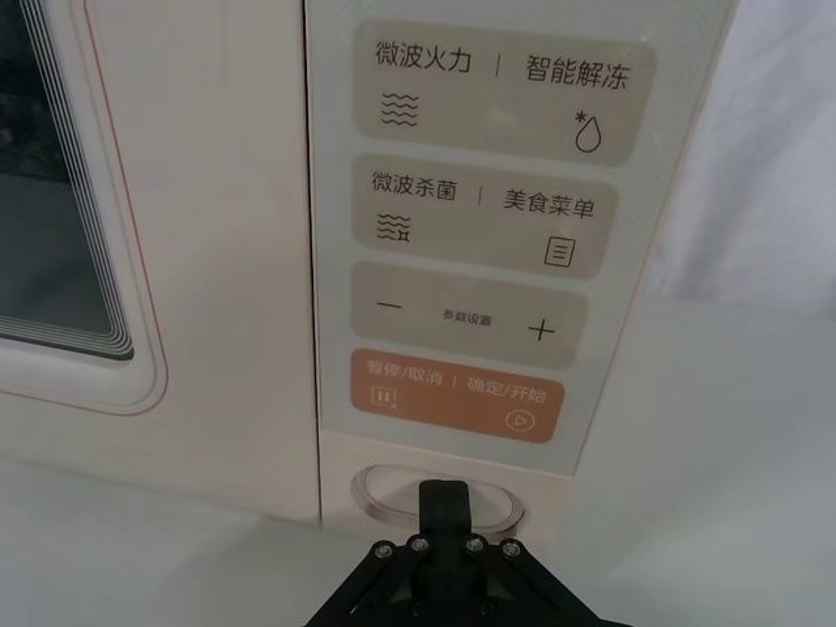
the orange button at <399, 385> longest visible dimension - 5.8 centimeters.
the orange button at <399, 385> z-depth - 14.5 centimeters.
